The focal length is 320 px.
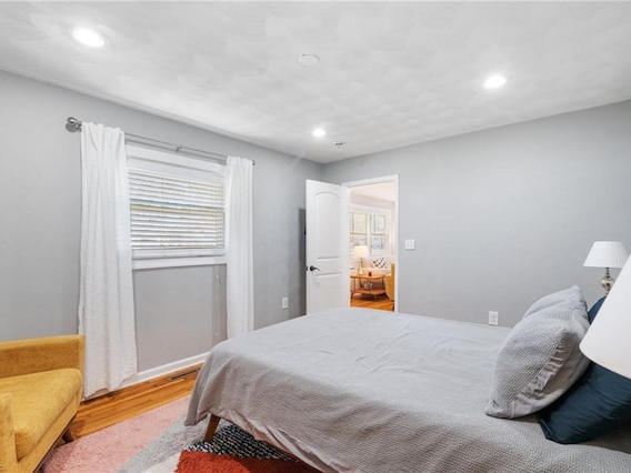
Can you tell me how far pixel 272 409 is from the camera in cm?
152

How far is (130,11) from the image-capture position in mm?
1587

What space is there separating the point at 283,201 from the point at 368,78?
2162mm

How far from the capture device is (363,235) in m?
7.67

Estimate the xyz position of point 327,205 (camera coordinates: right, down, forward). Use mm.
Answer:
(162, -413, 4287)

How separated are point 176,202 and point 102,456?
2049 mm

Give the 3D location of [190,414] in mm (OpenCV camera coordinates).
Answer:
(-723, 1034, 1851)

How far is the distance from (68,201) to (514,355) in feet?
9.84

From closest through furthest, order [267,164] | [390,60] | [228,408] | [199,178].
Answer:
[228,408]
[390,60]
[199,178]
[267,164]

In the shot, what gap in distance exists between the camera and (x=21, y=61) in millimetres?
2078

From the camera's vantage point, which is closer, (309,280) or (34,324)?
(34,324)

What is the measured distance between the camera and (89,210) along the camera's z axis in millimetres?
2476

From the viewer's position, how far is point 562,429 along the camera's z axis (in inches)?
39.0

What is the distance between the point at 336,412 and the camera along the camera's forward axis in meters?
1.33

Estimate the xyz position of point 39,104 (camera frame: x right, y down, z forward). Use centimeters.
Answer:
(-199, -95, 232)

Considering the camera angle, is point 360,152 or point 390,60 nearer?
point 390,60

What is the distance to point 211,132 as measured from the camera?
133 inches

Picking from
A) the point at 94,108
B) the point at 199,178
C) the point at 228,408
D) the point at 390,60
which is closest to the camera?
the point at 228,408

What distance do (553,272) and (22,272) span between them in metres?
4.31

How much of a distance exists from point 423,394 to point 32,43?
281 centimetres

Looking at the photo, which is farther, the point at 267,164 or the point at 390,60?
the point at 267,164

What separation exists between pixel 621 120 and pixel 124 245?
13.9 feet

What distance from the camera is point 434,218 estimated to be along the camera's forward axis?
12.0 feet
